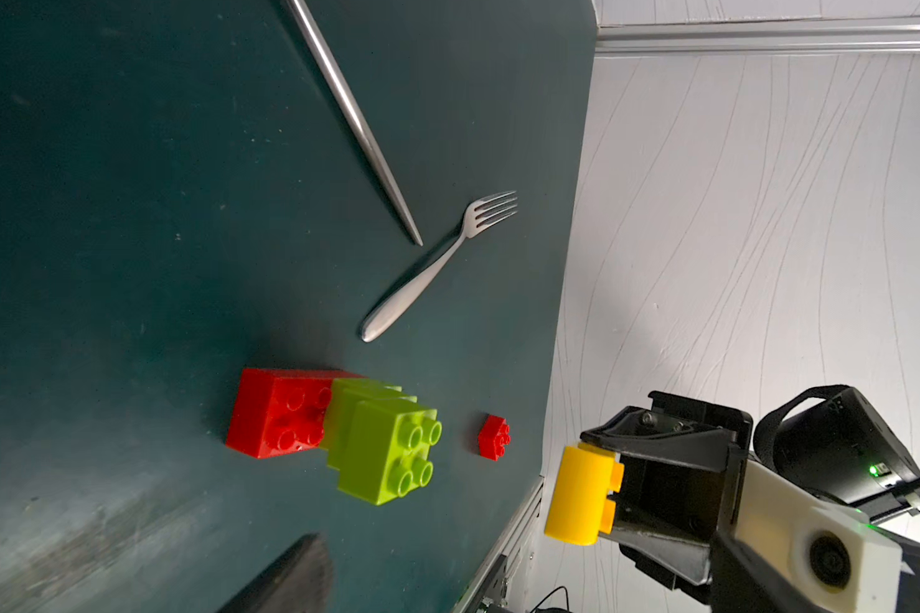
Please tell me the depth of the lime green brick at pixel x=381, y=431 as seen from the camera. Report lengths in inches. Number only.
6.2
sideways offset the fork at pixel x=493, y=208 vs gripper
Report lengths in inches.
1.0 to the left
left or right of the gripper, the lime green brick at pixel x=381, y=431?
left
What's the approach distance from the fingertips to the fork at pixel x=493, y=208, in inches? Number only.
12.7
